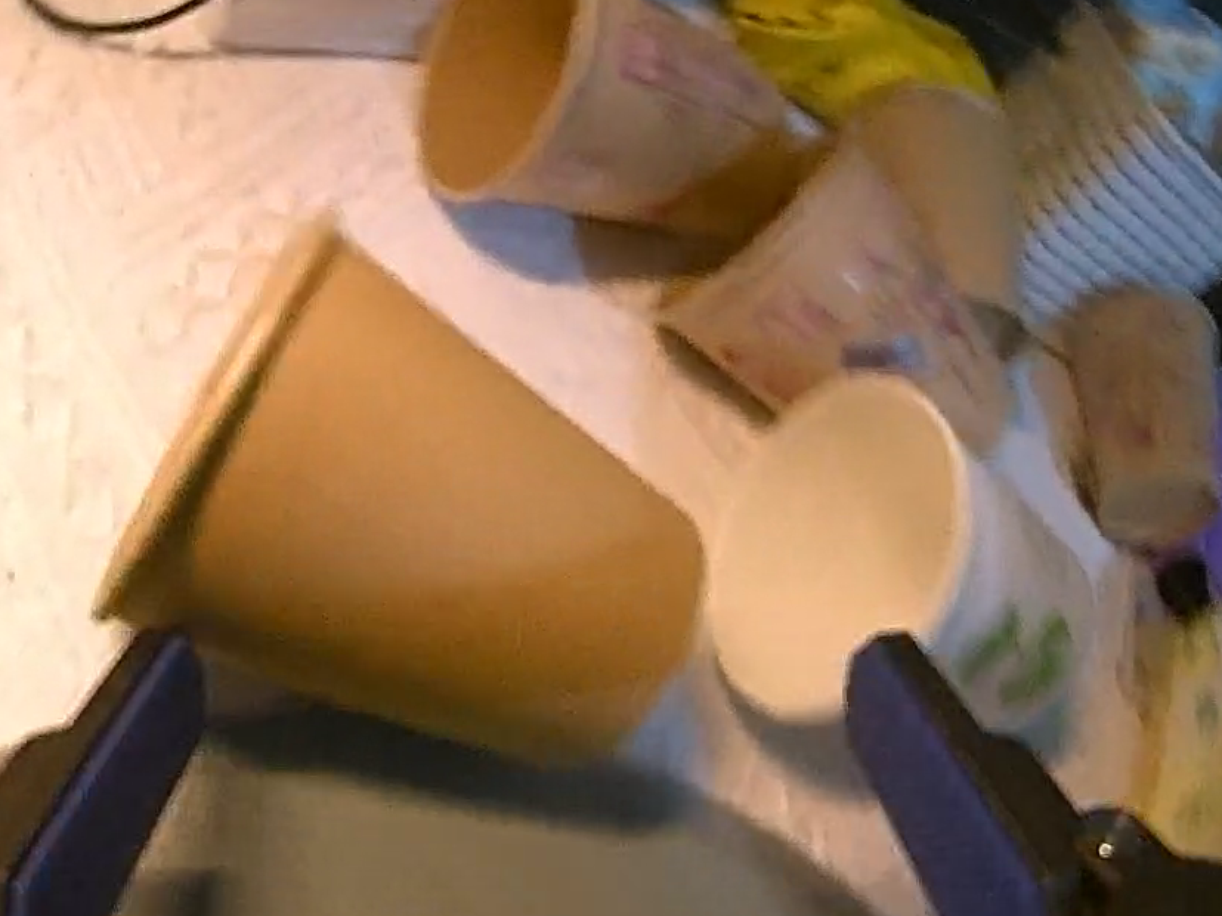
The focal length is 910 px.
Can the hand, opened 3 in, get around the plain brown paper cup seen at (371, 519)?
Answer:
yes
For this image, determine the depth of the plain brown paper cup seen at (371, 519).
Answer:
10.8 cm
